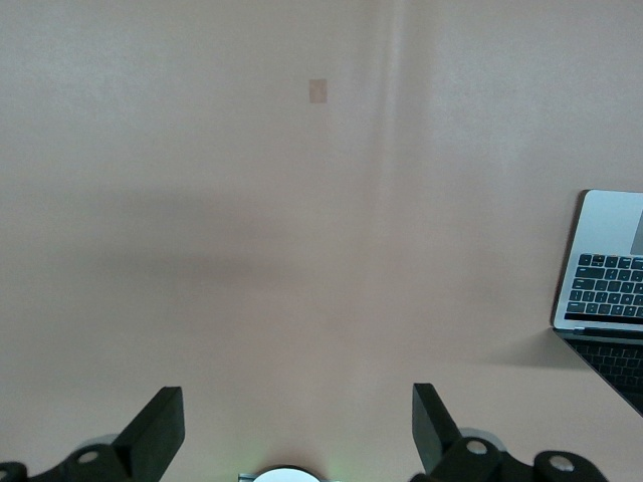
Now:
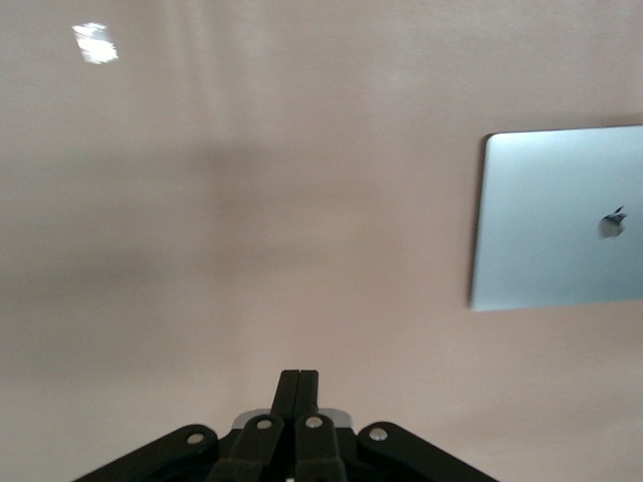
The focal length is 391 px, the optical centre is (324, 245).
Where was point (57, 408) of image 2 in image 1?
[201, 361]
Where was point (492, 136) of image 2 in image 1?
[587, 191]
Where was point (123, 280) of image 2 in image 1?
[286, 263]
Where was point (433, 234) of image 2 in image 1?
[530, 260]
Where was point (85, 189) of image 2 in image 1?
[280, 189]
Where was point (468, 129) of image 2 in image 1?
[570, 183]
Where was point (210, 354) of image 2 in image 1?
[335, 334]
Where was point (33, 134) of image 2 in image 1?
[257, 145]
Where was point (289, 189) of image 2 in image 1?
[429, 210]
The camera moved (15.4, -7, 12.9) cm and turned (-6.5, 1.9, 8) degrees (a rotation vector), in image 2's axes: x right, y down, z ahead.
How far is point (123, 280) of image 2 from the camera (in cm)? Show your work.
Match in image 1: (286, 263)
Lens distortion: small
With the camera's turn undone = (286, 263) rotated by (6.5, -1.9, -8) degrees = (273, 225)
Disparity in x = 273 - 123 = 150 px
Pixels from centre = 273 - 324 = -51 px
Depth = (focal length · move right - pixels from centre · move ahead) / disparity = (391 · 15.4 - (-51) · 12.9) / 150 = (6021.4 - (-657.9)) / 150 = 6679.3 / 150 = 44.5 cm
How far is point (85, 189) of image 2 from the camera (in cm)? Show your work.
Match in image 1: (280, 189)
Lens distortion: small
With the camera's turn undone = (280, 189) rotated by (6.5, -1.9, -8) degrees = (255, 150)
Disparity in x = 255 - 85 = 170 px
Pixels from centre = 255 - 324 = -69 px
Depth = (focal length · move right - pixels from centre · move ahead) / disparity = (391 · 15.4 - (-69) · 12.9) / 170 = (6021.4 - (-890.1)) / 170 = 6911.5 / 170 = 40.7 cm
